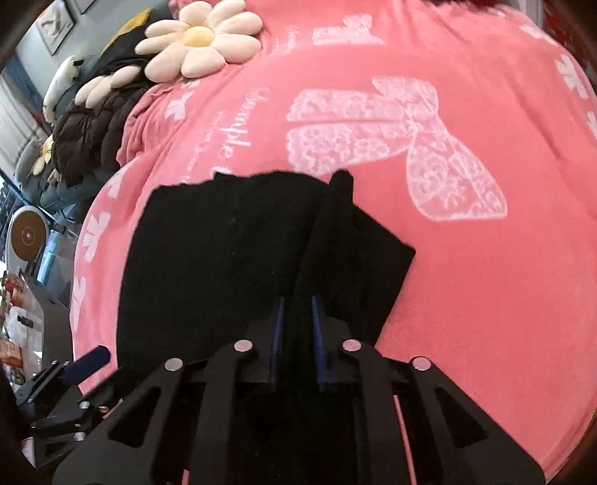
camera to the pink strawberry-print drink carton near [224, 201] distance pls I can't tell, because I don't see any pink strawberry-print drink carton.
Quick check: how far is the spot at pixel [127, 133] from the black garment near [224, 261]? 0.704m
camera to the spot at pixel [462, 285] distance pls 0.133m
